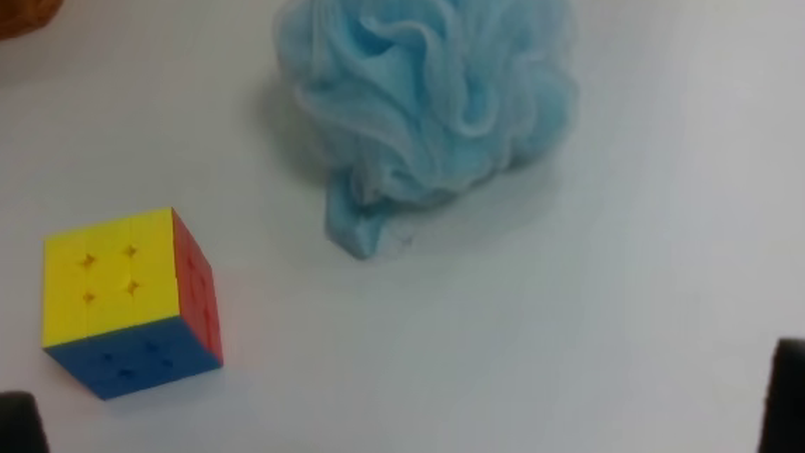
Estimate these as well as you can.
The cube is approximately 3 inches in width.
